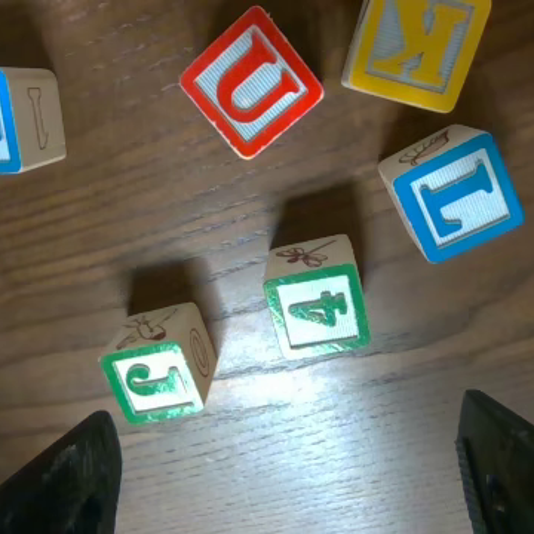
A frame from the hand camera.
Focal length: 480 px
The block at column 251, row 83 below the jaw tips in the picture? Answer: No
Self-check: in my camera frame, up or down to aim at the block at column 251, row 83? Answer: Up
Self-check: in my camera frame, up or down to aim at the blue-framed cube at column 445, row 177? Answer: Up
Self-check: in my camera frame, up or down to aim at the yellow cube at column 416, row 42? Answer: Up
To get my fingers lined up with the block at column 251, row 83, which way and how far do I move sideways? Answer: Left 0.007 metres
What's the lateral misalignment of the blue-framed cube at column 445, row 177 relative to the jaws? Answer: Right 0.049 metres
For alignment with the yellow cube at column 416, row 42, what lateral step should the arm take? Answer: Right 0.037 metres
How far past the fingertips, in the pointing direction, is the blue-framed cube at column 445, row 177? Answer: 0.065 metres
